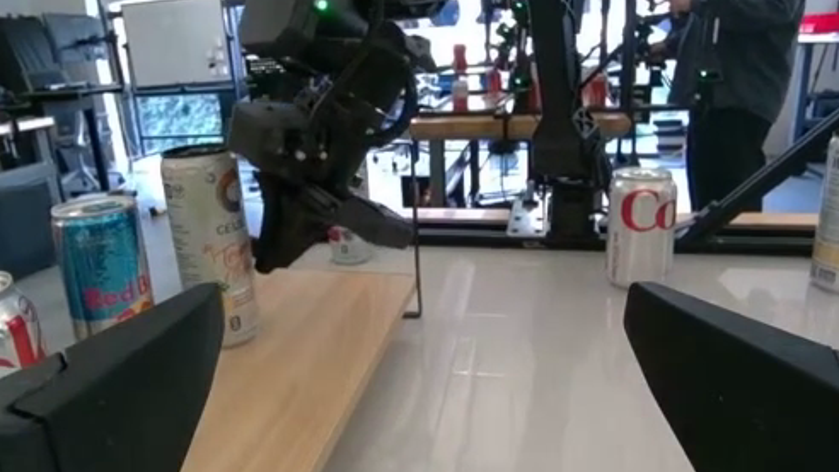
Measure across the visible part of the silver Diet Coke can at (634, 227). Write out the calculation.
Real size ≈ 6.2 cm
Opposite edges: (610, 226), (674, 230)
Size in the image = √((674 - 610)² + (230 - 226)²) = 64 px
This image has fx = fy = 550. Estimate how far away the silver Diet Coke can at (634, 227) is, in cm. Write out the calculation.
Depth = focal length · real size / size in the image = 550 · 6.2 / 64 = 53.3 cm
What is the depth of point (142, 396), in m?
0.078
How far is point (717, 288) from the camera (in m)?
0.586
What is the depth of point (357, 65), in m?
0.371
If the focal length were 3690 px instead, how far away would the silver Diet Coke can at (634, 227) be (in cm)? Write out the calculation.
Depth = focal length · real size / size in the image = 3690 · 6.2 / 64 = 357.5 cm
